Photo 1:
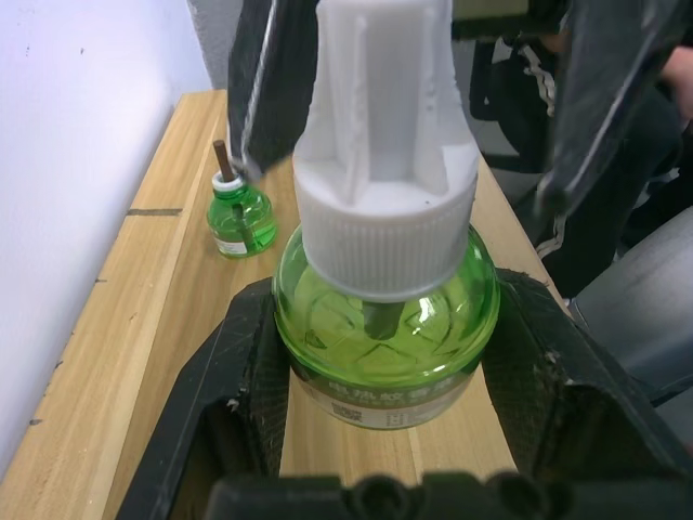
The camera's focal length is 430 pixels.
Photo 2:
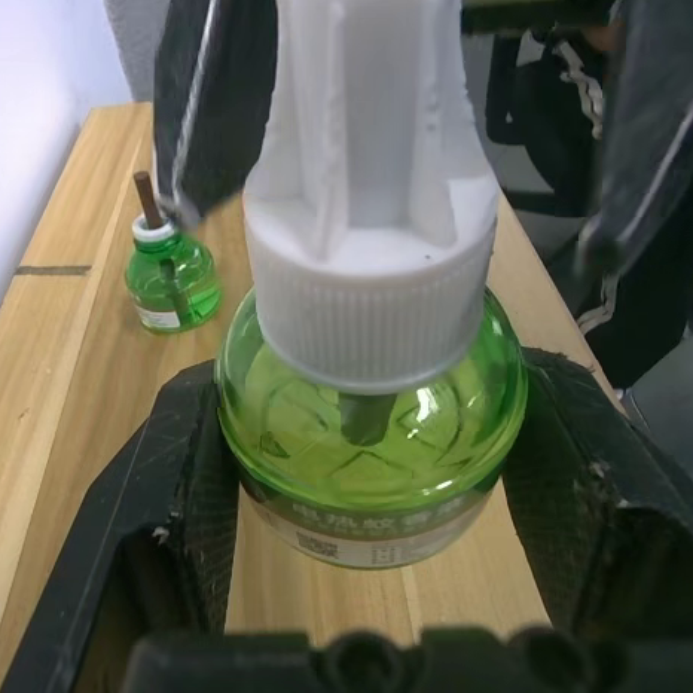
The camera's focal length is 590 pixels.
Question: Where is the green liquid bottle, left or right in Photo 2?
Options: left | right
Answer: left

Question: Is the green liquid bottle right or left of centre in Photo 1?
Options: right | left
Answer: left

